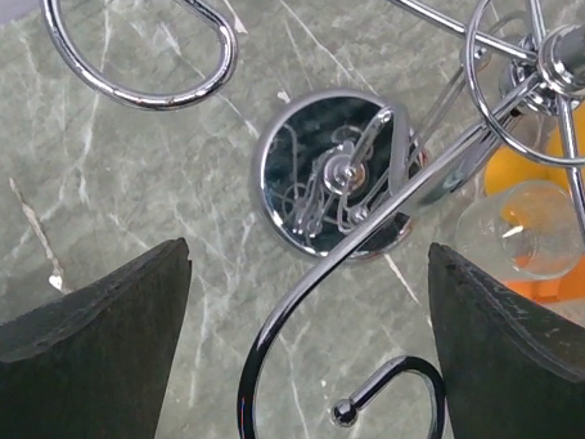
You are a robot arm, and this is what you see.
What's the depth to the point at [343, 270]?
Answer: Maybe 459 mm.
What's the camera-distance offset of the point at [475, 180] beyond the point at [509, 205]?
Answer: Roughly 91 mm farther from the camera.
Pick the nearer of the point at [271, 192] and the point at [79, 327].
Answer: The point at [79, 327] is closest.
